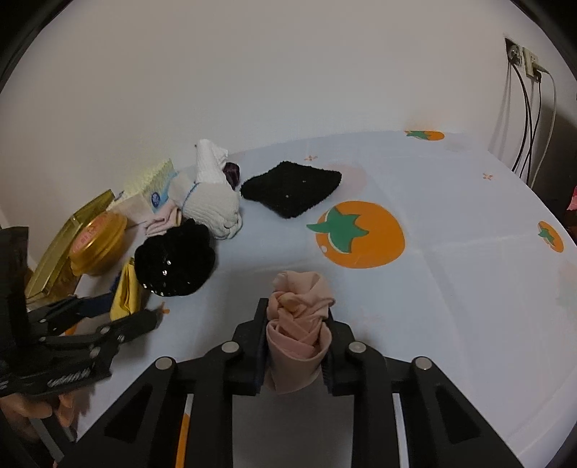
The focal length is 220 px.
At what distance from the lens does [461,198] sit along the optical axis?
0.656 feet

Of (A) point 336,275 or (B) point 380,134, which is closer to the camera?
(A) point 336,275

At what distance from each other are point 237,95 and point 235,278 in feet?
1.117

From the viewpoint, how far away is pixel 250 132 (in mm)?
387

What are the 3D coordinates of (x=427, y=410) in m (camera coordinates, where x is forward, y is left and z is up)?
(0.043, -0.041, -0.049)

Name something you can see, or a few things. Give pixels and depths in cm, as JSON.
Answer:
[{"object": "rolled peach cloth", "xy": [300, 316], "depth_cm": 9.7}, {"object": "tablecloth", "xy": [450, 288], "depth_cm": 13.3}, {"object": "black towel", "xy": [292, 193], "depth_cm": 22.2}]

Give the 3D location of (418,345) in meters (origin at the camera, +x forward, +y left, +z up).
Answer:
(0.113, -0.080, -0.062)

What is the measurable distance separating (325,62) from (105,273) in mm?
478

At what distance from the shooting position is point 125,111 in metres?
0.309

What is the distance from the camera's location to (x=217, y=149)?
253mm

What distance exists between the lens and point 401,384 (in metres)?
0.063

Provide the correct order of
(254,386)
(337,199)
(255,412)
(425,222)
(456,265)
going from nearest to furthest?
(254,386), (255,412), (456,265), (425,222), (337,199)

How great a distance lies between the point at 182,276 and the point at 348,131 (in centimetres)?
39.1

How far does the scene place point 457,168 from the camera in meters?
0.246

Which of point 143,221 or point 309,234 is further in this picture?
point 143,221

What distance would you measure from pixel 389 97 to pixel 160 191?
0.448 metres

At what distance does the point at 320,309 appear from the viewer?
100 mm

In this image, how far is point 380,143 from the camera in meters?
0.333
